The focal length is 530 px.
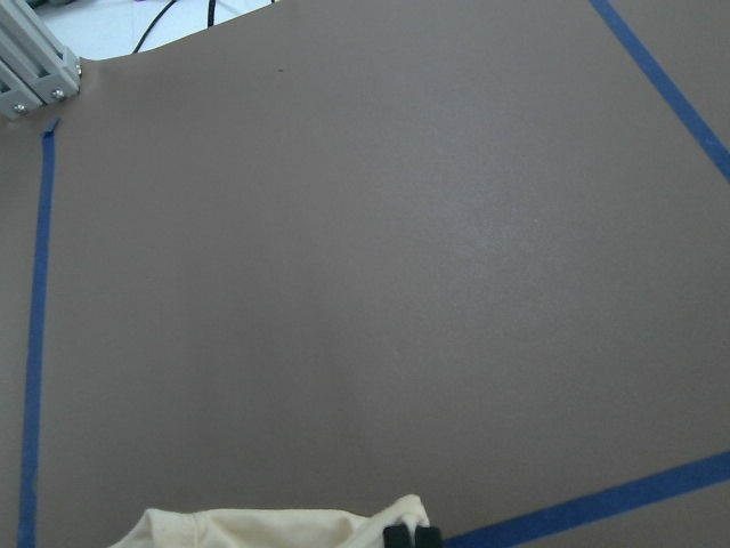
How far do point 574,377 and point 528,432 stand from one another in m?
0.033

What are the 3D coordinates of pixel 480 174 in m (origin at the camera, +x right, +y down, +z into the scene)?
(0.066, -0.056, 0.303)

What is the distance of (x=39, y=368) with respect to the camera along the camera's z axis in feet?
1.008

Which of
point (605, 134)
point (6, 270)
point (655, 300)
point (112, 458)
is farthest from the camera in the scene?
point (6, 270)

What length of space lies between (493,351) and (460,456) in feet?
0.169

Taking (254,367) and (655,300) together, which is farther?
(254,367)

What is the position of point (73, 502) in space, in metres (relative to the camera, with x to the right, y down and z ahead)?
(-0.148, 0.116, 0.265)

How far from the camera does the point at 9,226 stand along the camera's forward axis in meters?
0.367

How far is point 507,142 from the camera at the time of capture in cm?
30.9

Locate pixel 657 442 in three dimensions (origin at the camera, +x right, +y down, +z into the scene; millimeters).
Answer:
(123, 72, 222)

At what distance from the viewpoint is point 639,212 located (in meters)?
0.271

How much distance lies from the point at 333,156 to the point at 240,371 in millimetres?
144

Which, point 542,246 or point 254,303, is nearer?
point 542,246

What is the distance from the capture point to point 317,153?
0.337m

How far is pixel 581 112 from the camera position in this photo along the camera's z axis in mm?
307

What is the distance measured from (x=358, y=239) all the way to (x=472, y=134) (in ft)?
0.313

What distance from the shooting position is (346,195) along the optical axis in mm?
317

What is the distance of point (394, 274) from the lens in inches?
11.21

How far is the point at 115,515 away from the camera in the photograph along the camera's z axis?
25.8 cm

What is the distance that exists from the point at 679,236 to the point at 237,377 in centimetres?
23.4

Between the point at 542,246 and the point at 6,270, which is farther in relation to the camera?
the point at 6,270

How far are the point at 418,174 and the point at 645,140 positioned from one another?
0.412 ft

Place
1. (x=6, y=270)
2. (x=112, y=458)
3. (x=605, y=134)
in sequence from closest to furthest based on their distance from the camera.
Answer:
(x=112, y=458) → (x=605, y=134) → (x=6, y=270)
